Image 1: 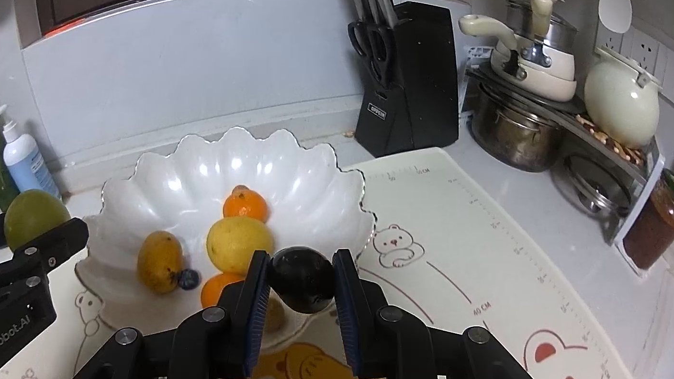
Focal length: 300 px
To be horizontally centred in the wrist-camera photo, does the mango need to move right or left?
Right
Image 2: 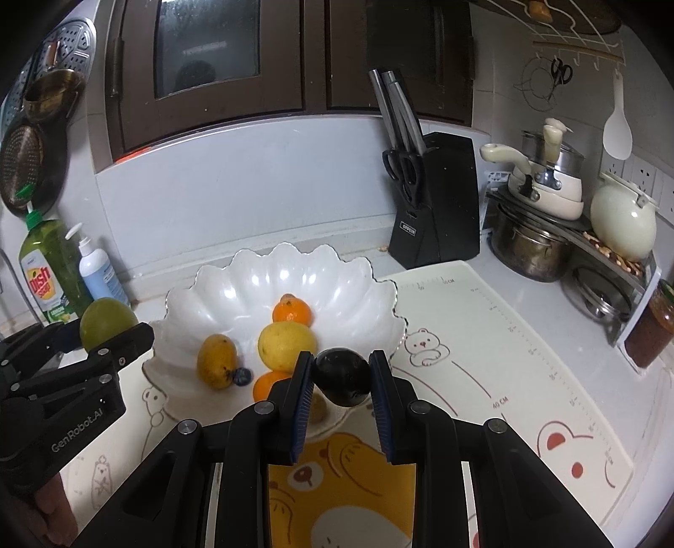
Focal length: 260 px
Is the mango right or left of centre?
Left
